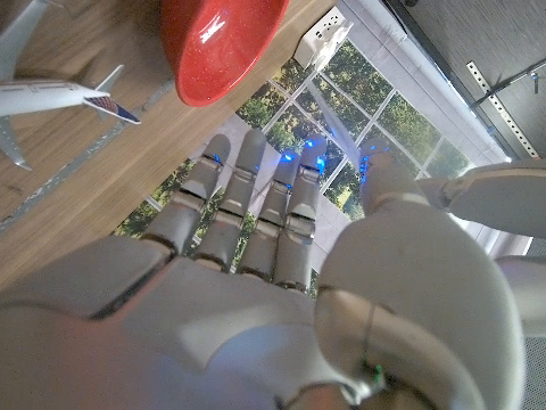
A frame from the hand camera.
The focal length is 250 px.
> Is the spot at (135, 73) nearer than 0.5 meters to the camera or not?
yes
> Of the toy airplane located at (15, 100) and the spot at (139, 109), which sits deeper in the scene?
spot at (139, 109)
> Depth to the spot at (76, 246), please. Use metres. A rough figure will do. Number only.
0.44
